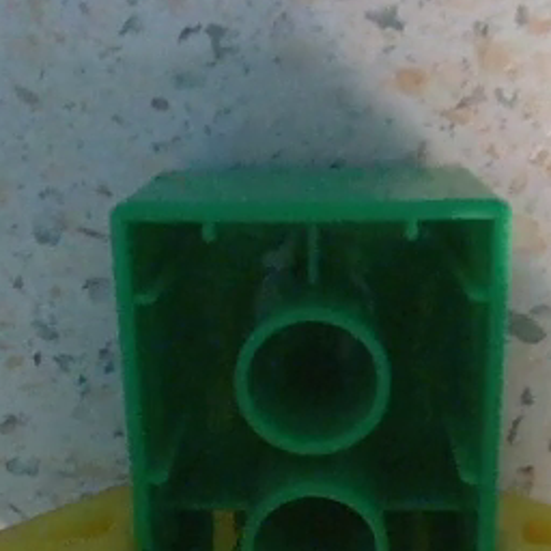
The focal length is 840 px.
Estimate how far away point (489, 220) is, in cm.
6.9
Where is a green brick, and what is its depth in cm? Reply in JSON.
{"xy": [313, 315], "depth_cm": 7.3}
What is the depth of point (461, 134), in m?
0.088
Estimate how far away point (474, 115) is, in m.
0.087
